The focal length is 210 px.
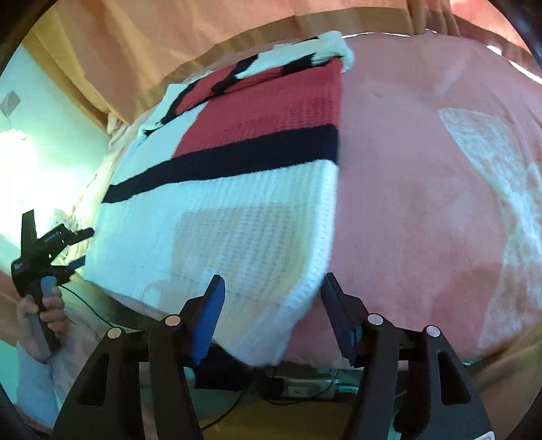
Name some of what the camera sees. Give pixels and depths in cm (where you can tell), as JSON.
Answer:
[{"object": "pink blanket", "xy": [423, 203], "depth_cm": 11.3}, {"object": "power strip", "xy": [305, 389]}, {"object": "knitted sweater", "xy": [237, 190], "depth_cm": 17.5}]

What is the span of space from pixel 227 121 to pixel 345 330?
10.24 inches

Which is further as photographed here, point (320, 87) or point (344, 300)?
point (320, 87)

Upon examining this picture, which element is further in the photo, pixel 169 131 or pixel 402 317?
pixel 169 131

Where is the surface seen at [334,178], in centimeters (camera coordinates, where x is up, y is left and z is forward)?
(3.4, -4.7, 14.5)

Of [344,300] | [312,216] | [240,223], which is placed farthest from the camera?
[240,223]

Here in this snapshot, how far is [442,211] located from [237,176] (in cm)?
16.7

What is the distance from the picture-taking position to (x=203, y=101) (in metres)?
0.329

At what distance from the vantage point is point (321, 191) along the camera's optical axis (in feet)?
0.456

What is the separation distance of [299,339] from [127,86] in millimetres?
780

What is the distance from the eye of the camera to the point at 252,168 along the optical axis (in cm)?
18.0

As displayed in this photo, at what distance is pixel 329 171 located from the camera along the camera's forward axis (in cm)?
14.6

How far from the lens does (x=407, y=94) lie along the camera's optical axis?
157 millimetres

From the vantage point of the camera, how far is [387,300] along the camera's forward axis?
0.333 ft

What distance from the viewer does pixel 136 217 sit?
0.240 metres

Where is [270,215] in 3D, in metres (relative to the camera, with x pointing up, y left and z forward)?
(0.007, 0.000, 0.149)

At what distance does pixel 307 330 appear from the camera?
4.42 inches

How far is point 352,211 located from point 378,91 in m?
0.157
